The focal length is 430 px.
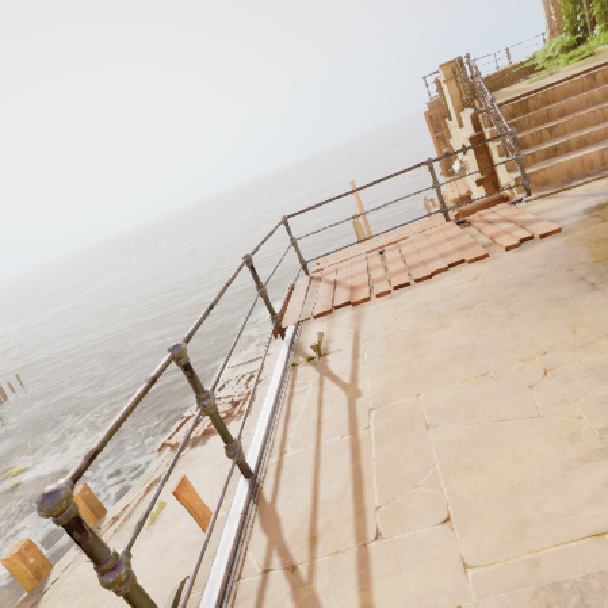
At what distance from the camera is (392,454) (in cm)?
250

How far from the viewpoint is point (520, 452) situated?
212 cm

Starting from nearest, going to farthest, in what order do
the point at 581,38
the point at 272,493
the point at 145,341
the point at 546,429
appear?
the point at 546,429 < the point at 272,493 < the point at 581,38 < the point at 145,341

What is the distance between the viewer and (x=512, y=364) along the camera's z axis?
273 cm

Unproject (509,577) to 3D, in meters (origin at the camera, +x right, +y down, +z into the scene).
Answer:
(0.78, 1.02, 1.66)

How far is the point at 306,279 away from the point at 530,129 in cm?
456

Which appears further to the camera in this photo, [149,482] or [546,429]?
[149,482]

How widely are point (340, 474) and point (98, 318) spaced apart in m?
58.7

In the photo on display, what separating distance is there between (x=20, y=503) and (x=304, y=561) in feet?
69.1

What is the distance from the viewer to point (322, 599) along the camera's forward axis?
194 cm

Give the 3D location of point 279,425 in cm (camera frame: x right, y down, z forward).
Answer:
(-16, 87, 327)

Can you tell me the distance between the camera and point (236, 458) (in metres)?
2.67

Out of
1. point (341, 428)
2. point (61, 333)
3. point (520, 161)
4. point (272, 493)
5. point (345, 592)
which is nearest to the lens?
point (345, 592)

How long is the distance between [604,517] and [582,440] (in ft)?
1.36

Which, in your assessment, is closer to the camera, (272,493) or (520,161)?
(272,493)

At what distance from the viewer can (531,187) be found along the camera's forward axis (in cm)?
589

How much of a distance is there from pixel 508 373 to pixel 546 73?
1038 cm

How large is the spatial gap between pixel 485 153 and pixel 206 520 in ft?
24.8

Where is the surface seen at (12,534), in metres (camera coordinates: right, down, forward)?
(-10.20, 8.05, 17.15)

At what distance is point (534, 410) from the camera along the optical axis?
2.31 meters

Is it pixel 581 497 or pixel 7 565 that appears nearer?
pixel 581 497

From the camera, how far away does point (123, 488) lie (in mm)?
17282

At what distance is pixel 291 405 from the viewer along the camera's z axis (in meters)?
3.45
